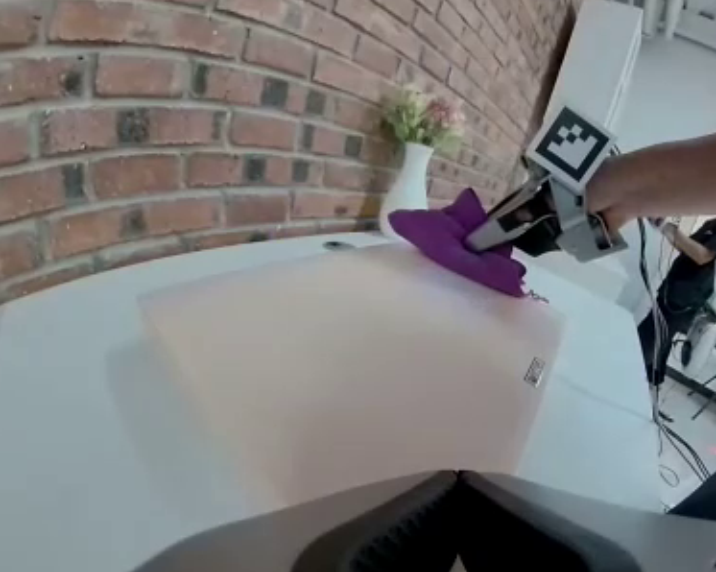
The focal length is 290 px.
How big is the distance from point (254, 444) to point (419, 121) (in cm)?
61.6

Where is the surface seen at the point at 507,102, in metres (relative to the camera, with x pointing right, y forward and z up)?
(0.501, 0.926, 0.715)

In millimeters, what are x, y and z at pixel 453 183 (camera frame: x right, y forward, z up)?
(297, 917, 348)

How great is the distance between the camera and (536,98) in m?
1.074

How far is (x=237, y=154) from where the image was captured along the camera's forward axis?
17.70 inches

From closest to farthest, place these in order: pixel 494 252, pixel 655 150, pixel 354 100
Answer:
1. pixel 655 150
2. pixel 494 252
3. pixel 354 100

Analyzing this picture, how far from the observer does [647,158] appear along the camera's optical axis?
0.182 meters

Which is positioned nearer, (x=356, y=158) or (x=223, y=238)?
(x=223, y=238)

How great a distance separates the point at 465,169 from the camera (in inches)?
36.57

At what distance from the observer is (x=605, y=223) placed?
237 mm

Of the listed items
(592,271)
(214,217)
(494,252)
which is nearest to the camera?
(494,252)

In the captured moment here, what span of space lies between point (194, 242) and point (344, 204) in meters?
0.303

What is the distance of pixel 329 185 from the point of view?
1.944 feet

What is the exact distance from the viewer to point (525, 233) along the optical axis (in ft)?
0.987

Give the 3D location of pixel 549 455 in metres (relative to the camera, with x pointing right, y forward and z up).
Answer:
(0.144, 0.170, -0.135)

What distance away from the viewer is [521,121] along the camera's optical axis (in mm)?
1064

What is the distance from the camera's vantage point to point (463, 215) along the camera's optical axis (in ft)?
1.089

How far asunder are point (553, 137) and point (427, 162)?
0.415 m

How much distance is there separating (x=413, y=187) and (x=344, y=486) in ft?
1.990

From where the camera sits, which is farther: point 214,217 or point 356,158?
point 356,158

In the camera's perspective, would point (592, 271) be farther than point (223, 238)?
Yes

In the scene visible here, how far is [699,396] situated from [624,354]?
2901mm

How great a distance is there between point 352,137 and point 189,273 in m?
0.387
